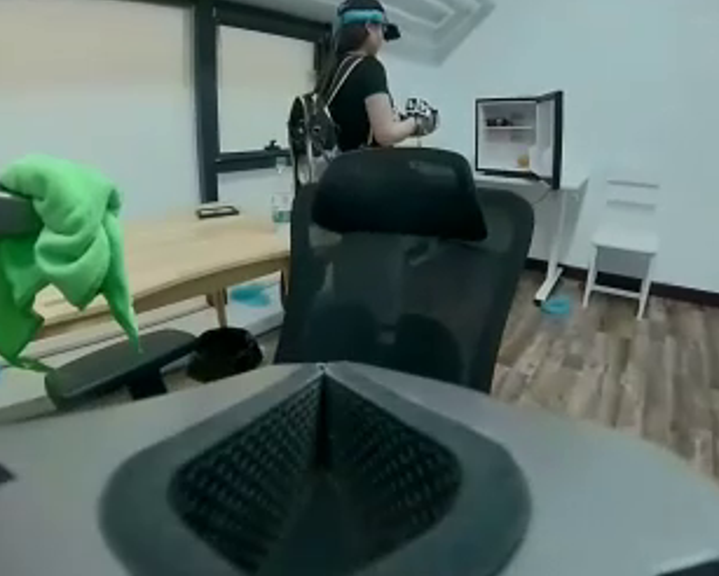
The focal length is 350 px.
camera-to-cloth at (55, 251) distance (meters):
0.189
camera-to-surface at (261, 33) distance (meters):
1.642
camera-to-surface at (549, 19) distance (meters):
1.876
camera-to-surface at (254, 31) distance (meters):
1.604
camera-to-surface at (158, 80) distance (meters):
1.357
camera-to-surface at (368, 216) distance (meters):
0.731
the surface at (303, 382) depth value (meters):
0.102
